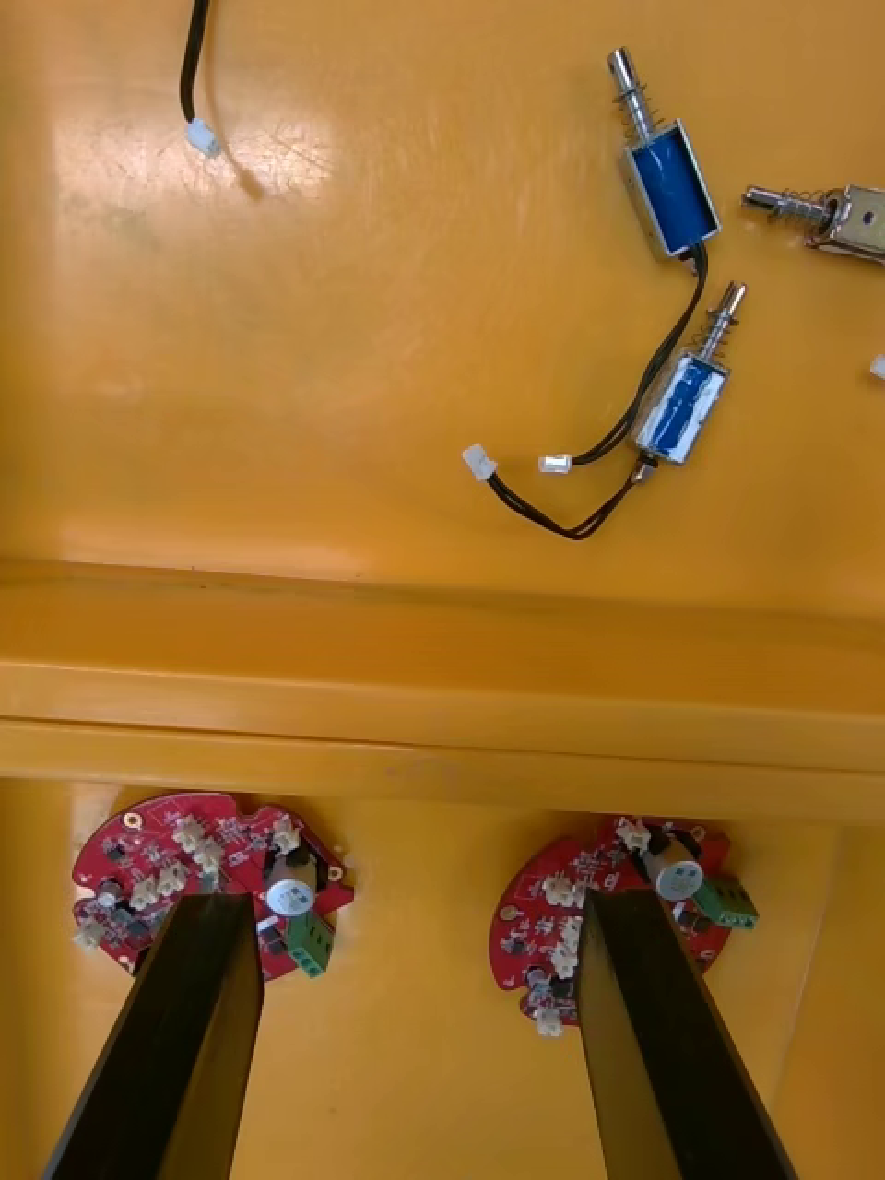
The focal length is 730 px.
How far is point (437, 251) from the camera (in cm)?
20.3
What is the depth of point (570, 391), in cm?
21.3
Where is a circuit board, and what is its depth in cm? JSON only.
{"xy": [128, 858], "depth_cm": 24.3}
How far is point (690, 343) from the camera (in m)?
0.209
